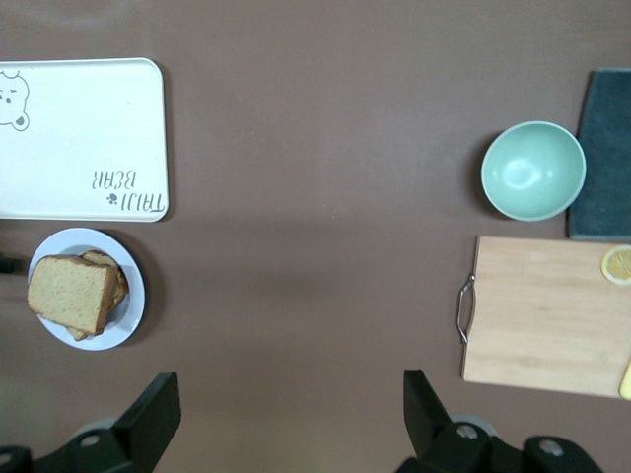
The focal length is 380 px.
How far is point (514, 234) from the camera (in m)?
0.578
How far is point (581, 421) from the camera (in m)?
0.602
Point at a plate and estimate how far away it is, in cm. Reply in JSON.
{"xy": [73, 240], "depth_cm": 65.0}
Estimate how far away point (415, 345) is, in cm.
62.4
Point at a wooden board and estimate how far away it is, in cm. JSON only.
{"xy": [550, 322], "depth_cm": 58.0}
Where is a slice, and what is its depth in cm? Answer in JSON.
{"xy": [616, 260], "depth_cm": 55.2}
